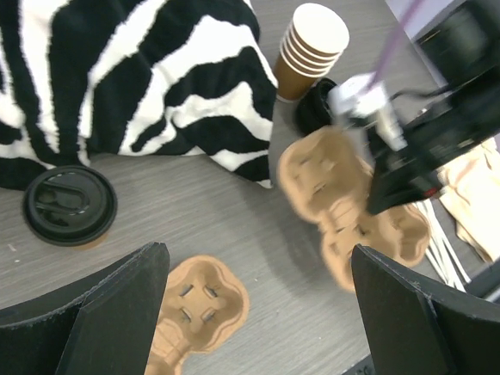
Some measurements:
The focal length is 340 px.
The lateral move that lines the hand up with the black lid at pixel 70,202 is 19.6 centimeters left.
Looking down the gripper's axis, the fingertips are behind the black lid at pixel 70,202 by 14.3 centimeters.
